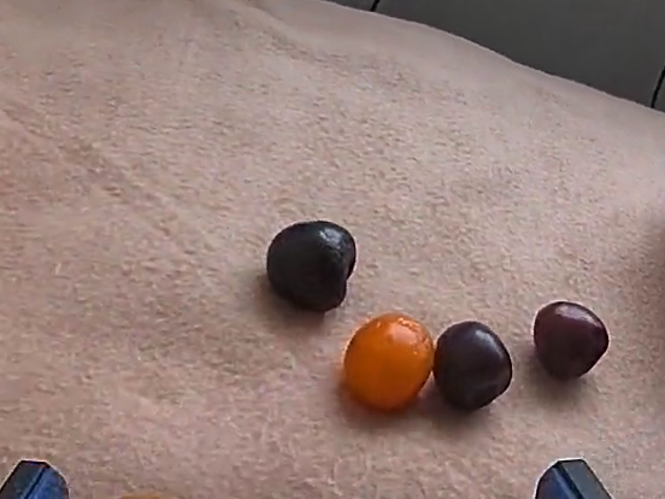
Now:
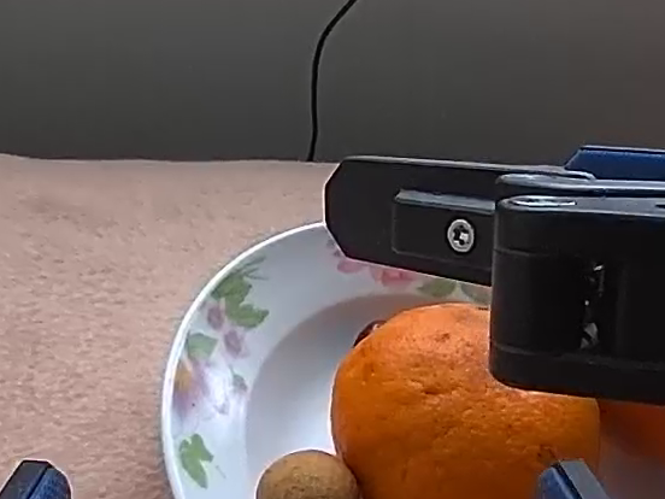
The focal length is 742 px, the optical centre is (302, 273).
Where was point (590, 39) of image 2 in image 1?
out of view
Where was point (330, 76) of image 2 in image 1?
out of view
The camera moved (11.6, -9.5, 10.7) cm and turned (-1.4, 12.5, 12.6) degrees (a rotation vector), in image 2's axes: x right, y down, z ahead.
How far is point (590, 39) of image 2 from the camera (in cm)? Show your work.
Match in image 1: out of view, so can't triangulate
Depth by eye ≈ 50.0 cm
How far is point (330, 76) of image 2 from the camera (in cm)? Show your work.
Match in image 1: out of view, so can't triangulate
Depth by eye ≈ 45.9 cm
